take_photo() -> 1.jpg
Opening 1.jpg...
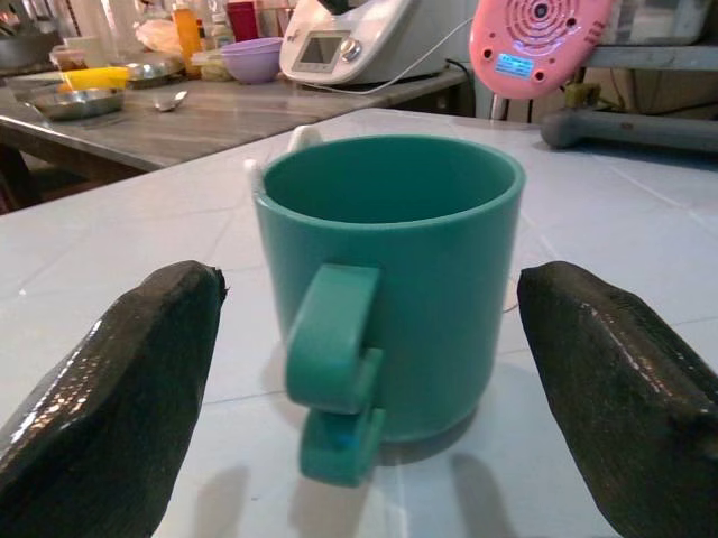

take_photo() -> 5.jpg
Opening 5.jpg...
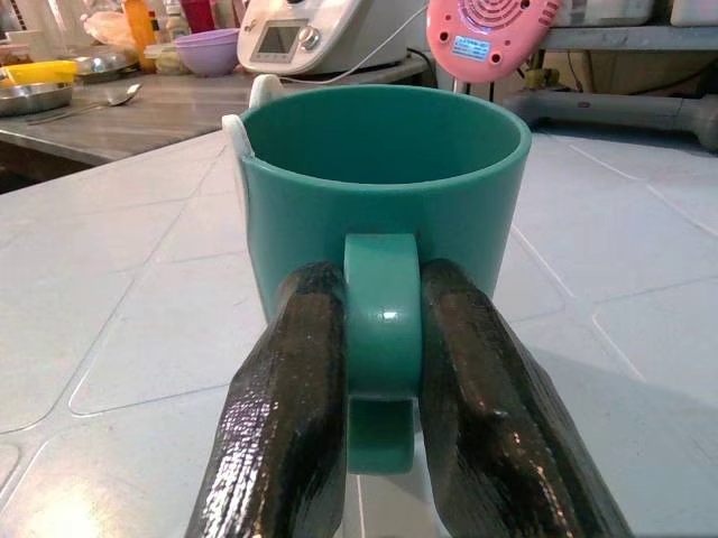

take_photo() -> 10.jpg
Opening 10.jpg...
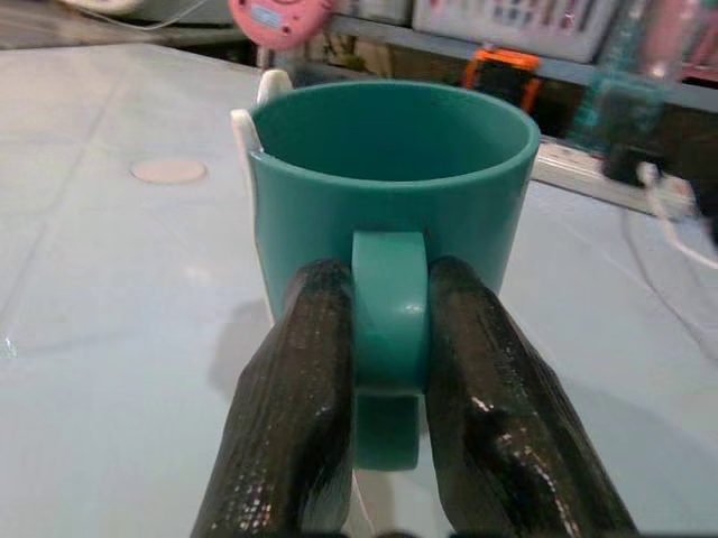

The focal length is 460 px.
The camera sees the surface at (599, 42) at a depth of five hundred four millimetres.
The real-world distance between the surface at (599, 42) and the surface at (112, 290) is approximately five hundred fifty-one millimetres.
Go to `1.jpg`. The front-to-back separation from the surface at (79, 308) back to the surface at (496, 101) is three hundred thirty-three millimetres.
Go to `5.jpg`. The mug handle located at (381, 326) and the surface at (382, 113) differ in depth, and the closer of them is the mug handle located at (381, 326).
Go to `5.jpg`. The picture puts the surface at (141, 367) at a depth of one hundred eighty-eight millimetres.
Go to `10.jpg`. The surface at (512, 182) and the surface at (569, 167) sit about three hundred forty-one millimetres from each other.
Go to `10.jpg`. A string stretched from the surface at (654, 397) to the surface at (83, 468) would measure two hundred eighteen millimetres.
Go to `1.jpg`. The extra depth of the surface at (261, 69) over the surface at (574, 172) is five hundred fifty-seven millimetres.
